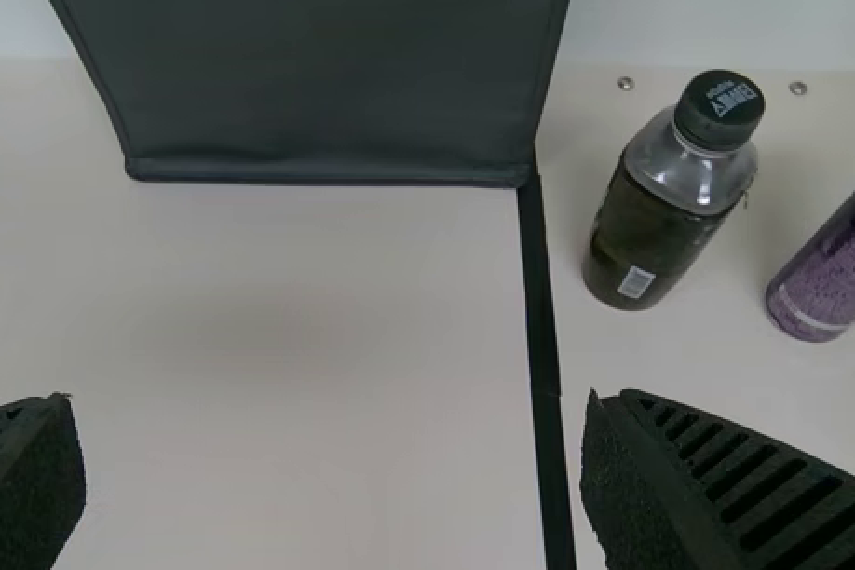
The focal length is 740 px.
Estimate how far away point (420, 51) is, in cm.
44.4
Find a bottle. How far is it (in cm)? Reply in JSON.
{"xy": [684, 172], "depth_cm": 38.5}
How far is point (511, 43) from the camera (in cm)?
43.8
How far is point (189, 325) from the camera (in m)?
0.490
